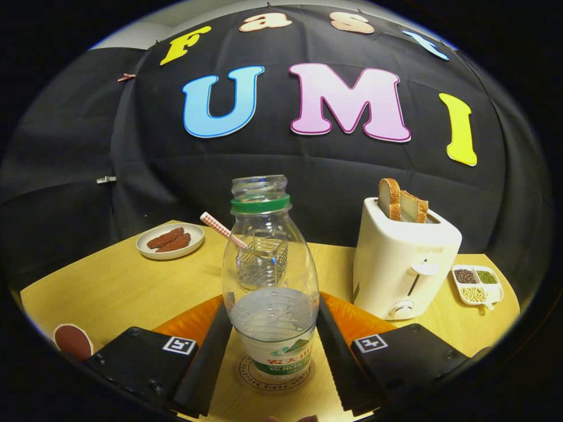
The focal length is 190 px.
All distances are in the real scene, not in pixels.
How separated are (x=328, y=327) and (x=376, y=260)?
0.489ft

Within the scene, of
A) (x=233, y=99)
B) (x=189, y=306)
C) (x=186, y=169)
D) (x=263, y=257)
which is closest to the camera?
(x=263, y=257)

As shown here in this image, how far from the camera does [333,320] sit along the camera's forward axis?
3.66 inches

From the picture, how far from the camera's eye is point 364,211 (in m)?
0.33

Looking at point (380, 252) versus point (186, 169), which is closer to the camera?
point (380, 252)

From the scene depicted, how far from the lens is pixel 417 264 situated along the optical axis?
0.563 feet

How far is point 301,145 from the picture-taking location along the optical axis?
19.50 inches

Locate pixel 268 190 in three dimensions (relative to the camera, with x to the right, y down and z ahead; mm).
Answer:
(-6, -11, 93)

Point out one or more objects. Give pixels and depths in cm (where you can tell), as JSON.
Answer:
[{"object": "ribbed clear cup", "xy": [263, 258]}, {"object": "brown round disc", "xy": [73, 341]}, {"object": "small white plate", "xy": [170, 241], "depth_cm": 46.3}, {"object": "table", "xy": [116, 288]}, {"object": "red-and-white checked straw", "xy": [223, 230], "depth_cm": 26.2}, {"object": "round printed coaster", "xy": [275, 384]}]

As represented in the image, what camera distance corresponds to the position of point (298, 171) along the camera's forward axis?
0.52m

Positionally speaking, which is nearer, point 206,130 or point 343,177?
point 343,177

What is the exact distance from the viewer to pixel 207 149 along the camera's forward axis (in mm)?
587

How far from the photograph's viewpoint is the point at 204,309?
0.341 feet

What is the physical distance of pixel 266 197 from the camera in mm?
92

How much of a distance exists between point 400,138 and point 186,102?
75.1cm

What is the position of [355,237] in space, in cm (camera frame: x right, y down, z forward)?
(21.3, 8.6, 51.9)

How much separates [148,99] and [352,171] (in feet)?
3.27

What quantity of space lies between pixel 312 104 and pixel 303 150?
0.16 metres
